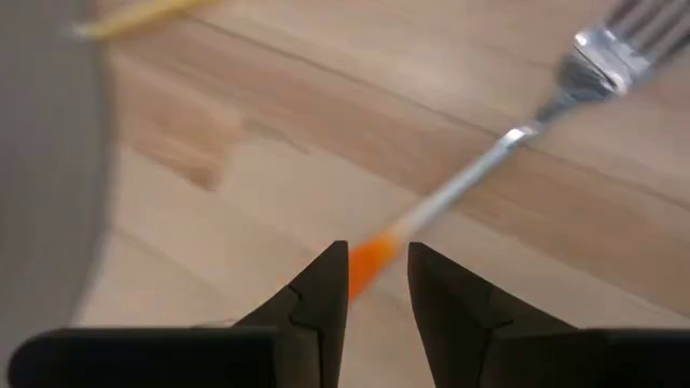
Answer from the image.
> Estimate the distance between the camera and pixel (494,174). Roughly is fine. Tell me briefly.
Depth: 5 inches.
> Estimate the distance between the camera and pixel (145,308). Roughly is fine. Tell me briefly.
Depth: 7 inches.
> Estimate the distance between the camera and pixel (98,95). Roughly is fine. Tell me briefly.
Depth: 8 inches.
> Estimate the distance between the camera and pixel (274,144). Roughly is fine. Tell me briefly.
Depth: 6 inches.
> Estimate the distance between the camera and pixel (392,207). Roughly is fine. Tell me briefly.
Depth: 6 inches.
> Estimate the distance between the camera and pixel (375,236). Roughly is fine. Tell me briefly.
Depth: 6 inches.
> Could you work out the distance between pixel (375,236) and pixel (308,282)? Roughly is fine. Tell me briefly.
Best guess: 3 inches.
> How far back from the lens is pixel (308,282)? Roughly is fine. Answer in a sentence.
The camera is 3 inches from pixel (308,282).
